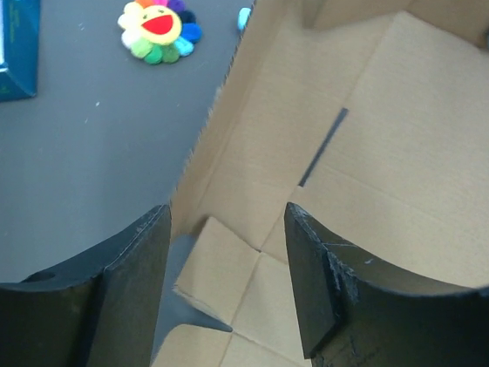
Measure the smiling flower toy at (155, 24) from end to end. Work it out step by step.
True span ≈ 6.8 cm
Endpoints: (133, 0), (183, 56)
Span in the image = √((183 - 133)² + (56 - 0)²) = 75 px
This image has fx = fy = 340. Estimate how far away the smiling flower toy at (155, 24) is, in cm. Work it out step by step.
Distance = focal length × true span / span in the image = 340 × 6.8 / 75 = 30.8 cm
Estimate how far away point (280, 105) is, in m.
0.208
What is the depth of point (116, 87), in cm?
29.4
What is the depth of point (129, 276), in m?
0.091
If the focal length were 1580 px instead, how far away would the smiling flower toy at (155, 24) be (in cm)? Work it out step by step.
Distance = focal length × true span / span in the image = 1580 × 6.8 / 75 = 143.3 cm
